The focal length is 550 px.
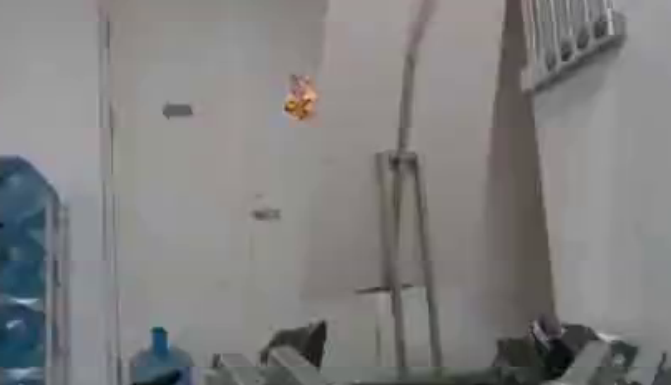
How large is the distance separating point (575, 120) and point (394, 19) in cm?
83.8

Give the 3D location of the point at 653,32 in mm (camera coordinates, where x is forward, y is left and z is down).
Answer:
(1440, -890, -450)

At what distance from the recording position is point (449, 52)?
1516 millimetres

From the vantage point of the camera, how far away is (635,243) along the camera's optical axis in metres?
1.60

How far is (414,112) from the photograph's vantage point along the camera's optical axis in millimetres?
1510

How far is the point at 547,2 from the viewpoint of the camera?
1.93m

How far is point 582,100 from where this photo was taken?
5.928ft

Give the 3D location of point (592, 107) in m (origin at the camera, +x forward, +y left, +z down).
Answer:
(1.758, -0.864, -0.288)

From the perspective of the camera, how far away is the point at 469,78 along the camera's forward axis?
5.139ft

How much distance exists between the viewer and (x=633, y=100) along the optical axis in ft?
5.08

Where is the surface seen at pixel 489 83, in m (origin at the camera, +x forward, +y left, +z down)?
(1.600, -0.460, -0.323)

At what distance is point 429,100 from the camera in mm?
1521

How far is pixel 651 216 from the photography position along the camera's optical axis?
4.962 ft
